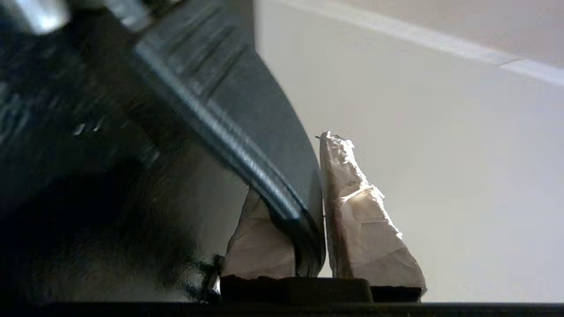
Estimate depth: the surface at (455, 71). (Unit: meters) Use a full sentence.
In camera coordinates, the surface at (455, 71) has a depth of 0.380m.

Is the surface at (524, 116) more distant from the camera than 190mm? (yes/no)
yes

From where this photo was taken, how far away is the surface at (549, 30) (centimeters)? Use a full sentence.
The surface at (549, 30) has a depth from the camera of 31.8cm.

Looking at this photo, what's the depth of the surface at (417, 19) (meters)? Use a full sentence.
The surface at (417, 19) has a depth from the camera of 0.379m.

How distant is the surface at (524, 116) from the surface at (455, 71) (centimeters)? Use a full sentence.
The segment joining the surface at (455, 71) and the surface at (524, 116) has a length of 10.5cm.

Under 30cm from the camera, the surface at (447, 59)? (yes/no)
no

